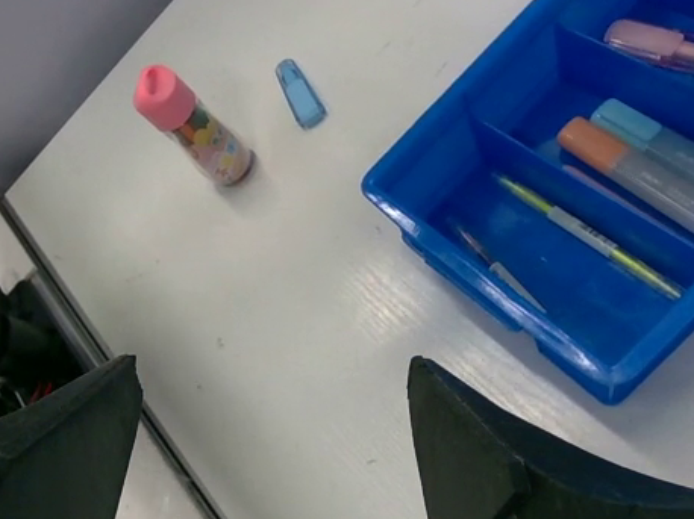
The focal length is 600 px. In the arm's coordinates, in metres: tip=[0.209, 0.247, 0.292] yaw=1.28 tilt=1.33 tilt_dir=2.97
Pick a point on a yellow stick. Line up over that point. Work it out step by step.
Yellow stick: at (585, 230)
Going straight down, the gripper lands at: (480, 490)
Offset right in the image ≈ 0.090 m
Offset up in the image ≈ 0.154 m
Image right, in the arm's axes = (cos(yaw), sin(yaw)) = (cos(1.28), sin(1.28)) = (0.287, 0.958)
Image up, in the arm's axes = (-sin(yaw), cos(yaw)) = (-0.958, 0.287)
Move = offset right × image right + offset up × image up = 0.090 × (0.287, 0.958) + 0.154 × (-0.958, 0.287) = (-0.122, 0.130) m
Target = tip + move = (0.209, 0.247) + (-0.122, 0.130) = (0.087, 0.377) m
Length of the move = √((-0.122)² + 0.130²) = 0.178 m
Already lined up (within 0.02 m)? 0.178 ≥ 0.02, so no
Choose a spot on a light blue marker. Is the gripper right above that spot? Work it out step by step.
Light blue marker: at (684, 147)
Going straight down, the gripper lands at: (480, 490)
Offset right in the image ≈ 0.156 m
Offset up in the image ≈ 0.195 m
Image right, in the arm's axes = (cos(yaw), sin(yaw)) = (cos(1.28), sin(1.28)) = (0.287, 0.958)
Image up, in the arm's axes = (-sin(yaw), cos(yaw)) = (-0.958, 0.287)
Move = offset right × image right + offset up × image up = 0.156 × (0.287, 0.958) + 0.195 × (-0.958, 0.287) = (-0.142, 0.205) m
Target = tip + move = (0.209, 0.247) + (-0.142, 0.205) = (0.067, 0.452) m
Length of the move = √((-0.142)² + 0.205²) = 0.249 m
Lined up (within 0.02 m)? 0.249 ≥ 0.02, so no
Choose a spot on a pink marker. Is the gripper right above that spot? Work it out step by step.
Pink marker: at (658, 41)
Going straight down, the gripper lands at: (480, 490)
Offset right in the image ≈ 0.161 m
Offset up in the image ≈ 0.281 m
Image right, in the arm's axes = (cos(yaw), sin(yaw)) = (cos(1.28), sin(1.28)) = (0.287, 0.958)
Image up, in the arm's axes = (-sin(yaw), cos(yaw)) = (-0.958, 0.287)
Move = offset right × image right + offset up × image up = 0.161 × (0.287, 0.958) + 0.281 × (-0.958, 0.287) = (-0.223, 0.235) m
Target = tip + move = (0.209, 0.247) + (-0.223, 0.235) = (-0.014, 0.482) m
Length of the move = √((-0.223)² + 0.235²) = 0.324 m
Lined up (within 0.02 m)? 0.324 ≥ 0.02, so no
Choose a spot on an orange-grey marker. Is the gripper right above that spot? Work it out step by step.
Orange-grey marker: at (638, 174)
Going straight down, the gripper lands at: (480, 490)
Offset right in the image ≈ 0.127 m
Offset up in the image ≈ 0.182 m
Image right, in the arm's axes = (cos(yaw), sin(yaw)) = (cos(1.28), sin(1.28)) = (0.287, 0.958)
Image up, in the arm's axes = (-sin(yaw), cos(yaw)) = (-0.958, 0.287)
Move = offset right × image right + offset up × image up = 0.127 × (0.287, 0.958) + 0.182 × (-0.958, 0.287) = (-0.138, 0.174) m
Target = tip + move = (0.209, 0.247) + (-0.138, 0.174) = (0.071, 0.421) m
Length of the move = √((-0.138)² + 0.174²) = 0.222 m
Lined up (within 0.02 m)? 0.222 ≥ 0.02, so no
